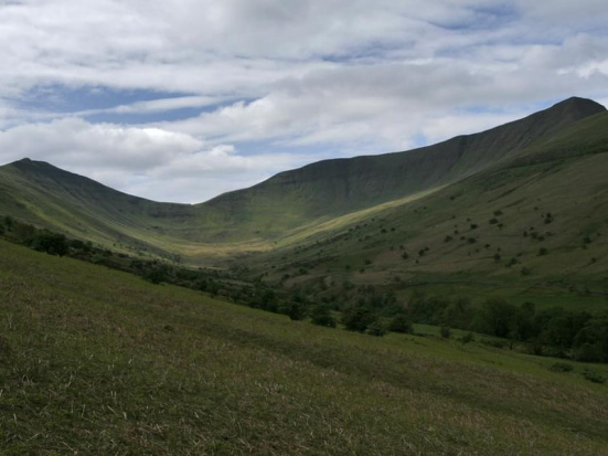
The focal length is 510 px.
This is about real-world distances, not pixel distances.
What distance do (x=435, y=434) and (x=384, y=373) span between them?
16.2 meters

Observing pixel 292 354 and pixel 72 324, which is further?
pixel 292 354

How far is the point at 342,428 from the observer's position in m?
20.6

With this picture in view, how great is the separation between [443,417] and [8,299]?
2673 cm

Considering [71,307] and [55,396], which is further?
[71,307]

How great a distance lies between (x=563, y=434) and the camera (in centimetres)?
3313

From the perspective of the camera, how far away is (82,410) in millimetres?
16008

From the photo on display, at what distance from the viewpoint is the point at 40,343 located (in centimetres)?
2177

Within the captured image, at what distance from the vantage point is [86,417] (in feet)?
51.1

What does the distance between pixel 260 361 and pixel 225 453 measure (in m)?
17.5

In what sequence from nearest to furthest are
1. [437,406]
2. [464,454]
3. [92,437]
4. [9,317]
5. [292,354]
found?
[92,437] < [464,454] < [9,317] < [437,406] < [292,354]

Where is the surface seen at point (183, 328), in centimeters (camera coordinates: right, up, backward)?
(-933, -780, -3943)

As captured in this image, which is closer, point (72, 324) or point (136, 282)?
point (72, 324)

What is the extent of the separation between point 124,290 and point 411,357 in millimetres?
30489

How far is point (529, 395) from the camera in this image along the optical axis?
4509 centimetres

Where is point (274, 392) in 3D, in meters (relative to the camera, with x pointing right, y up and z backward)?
(-1.42, -7.81, -24.18)

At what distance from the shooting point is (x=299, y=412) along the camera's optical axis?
70.7ft

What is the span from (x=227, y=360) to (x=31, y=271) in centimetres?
3110

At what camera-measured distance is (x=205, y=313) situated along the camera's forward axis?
2031 inches

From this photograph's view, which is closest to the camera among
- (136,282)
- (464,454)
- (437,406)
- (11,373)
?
(11,373)

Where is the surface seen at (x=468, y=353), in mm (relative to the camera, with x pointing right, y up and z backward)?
(22772, -17443, -70735)

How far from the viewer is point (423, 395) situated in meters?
34.7

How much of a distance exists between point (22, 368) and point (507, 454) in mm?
20191
